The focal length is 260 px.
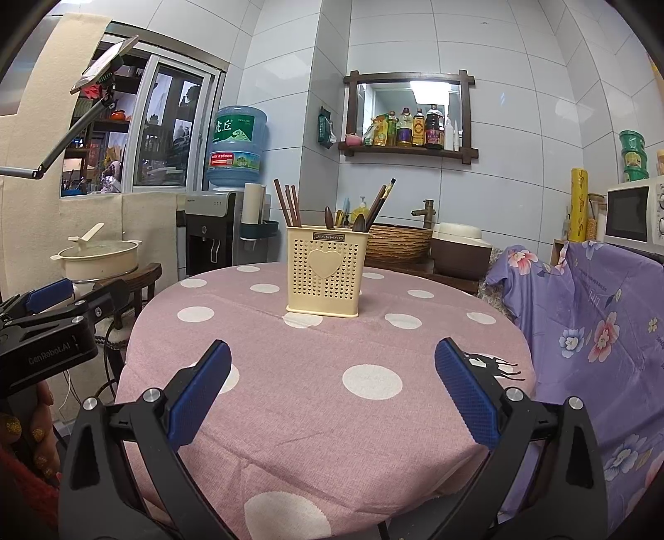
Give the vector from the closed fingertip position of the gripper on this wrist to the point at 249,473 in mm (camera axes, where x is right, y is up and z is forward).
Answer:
(-65, -120, 11)

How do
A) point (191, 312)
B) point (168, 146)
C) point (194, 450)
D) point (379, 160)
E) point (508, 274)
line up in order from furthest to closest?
1. point (379, 160)
2. point (168, 146)
3. point (508, 274)
4. point (191, 312)
5. point (194, 450)

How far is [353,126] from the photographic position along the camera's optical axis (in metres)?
1.321

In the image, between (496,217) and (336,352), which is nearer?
(336,352)

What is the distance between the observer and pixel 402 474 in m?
0.148

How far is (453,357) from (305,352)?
10.46 inches

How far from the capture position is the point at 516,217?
1059mm

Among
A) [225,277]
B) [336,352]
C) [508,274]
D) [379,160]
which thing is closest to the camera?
[336,352]

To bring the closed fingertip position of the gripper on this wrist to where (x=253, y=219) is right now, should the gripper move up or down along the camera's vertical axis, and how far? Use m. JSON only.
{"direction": "up", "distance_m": 0.235}

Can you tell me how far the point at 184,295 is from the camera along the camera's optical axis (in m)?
0.479

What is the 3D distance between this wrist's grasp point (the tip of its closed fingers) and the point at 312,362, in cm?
19.9

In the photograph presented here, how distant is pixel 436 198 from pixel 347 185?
513 millimetres

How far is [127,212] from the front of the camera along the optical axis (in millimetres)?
797

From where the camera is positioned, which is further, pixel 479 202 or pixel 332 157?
pixel 332 157

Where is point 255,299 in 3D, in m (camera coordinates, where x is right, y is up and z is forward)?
(-0.160, -0.064, 0.506)

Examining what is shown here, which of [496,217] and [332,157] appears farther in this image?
[332,157]

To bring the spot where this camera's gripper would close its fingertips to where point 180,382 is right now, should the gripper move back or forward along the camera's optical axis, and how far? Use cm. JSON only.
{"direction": "back", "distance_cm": 5.9}

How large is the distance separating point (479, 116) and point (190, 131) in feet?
5.049

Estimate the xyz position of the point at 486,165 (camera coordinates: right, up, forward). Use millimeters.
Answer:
(800, 535, 1078)

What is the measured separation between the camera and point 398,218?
4.384ft

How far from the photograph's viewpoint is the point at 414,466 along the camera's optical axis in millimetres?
154

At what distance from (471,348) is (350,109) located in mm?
1428

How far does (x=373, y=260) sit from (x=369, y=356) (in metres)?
0.719

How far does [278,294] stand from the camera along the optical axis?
0.548 meters

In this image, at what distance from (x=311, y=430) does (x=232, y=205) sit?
0.944 m

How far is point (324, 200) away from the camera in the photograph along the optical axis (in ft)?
4.409

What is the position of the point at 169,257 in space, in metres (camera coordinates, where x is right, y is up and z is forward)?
(-0.779, 0.052, 1.040)
